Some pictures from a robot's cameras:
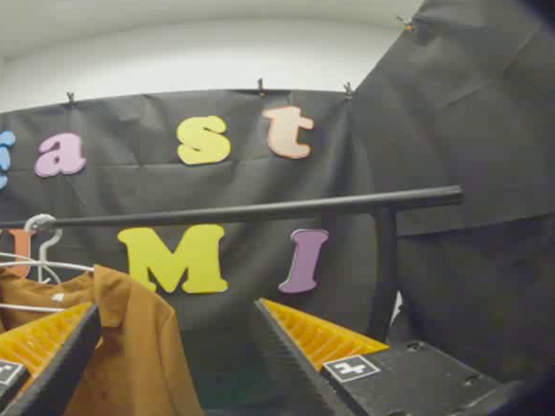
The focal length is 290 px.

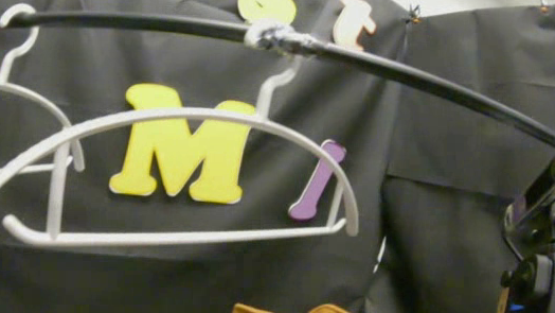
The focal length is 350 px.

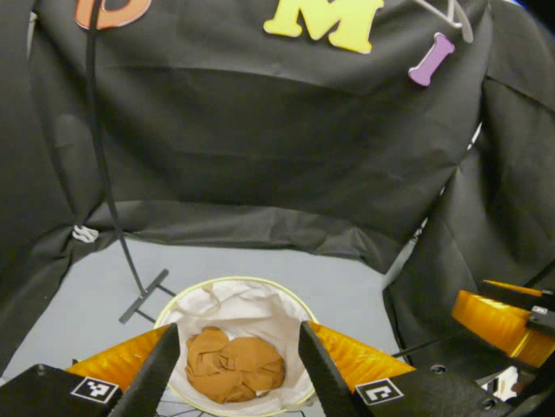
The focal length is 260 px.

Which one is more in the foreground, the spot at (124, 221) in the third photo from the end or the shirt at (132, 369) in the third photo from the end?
The spot at (124, 221) in the third photo from the end, by the look of it.

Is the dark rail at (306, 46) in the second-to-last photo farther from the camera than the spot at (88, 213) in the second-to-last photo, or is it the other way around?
The spot at (88, 213) in the second-to-last photo is farther.

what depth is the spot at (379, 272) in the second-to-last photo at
Depth: 99.6 cm.

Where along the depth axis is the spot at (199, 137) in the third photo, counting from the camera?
Close to 71.8 cm.

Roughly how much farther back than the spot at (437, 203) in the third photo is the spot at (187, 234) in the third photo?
Close to 17.9 cm.

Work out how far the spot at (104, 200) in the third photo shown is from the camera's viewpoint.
Roughly 89.5 cm from the viewpoint.

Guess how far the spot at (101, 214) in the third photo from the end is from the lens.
Approximately 83.2 cm.

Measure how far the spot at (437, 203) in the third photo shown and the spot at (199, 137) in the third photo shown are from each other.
Approximately 92.4 cm.

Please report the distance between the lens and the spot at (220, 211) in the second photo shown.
Somewhere near 75.7 cm.

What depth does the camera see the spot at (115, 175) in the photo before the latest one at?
I'd say 62.9 cm.

